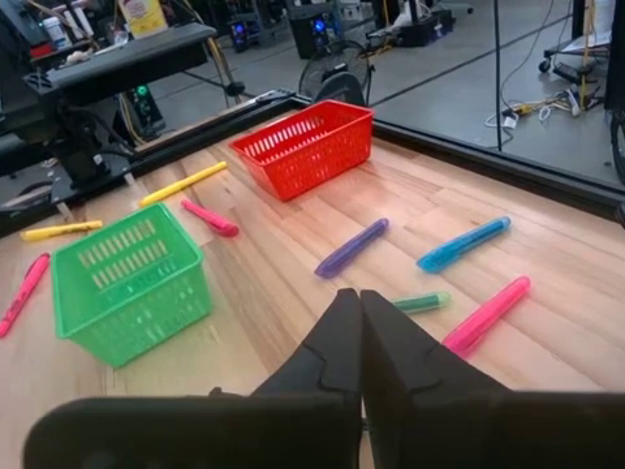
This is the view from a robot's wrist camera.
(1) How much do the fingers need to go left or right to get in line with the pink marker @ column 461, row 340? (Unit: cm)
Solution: Right: 7.8 cm
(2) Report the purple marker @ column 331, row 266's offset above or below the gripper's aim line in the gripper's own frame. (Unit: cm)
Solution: Down: 9.2 cm
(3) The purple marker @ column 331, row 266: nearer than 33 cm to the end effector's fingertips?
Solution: Yes
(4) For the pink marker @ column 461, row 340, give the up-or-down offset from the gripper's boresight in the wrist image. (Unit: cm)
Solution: Down: 9.5 cm
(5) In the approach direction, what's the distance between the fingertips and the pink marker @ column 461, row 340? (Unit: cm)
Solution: 12.5 cm
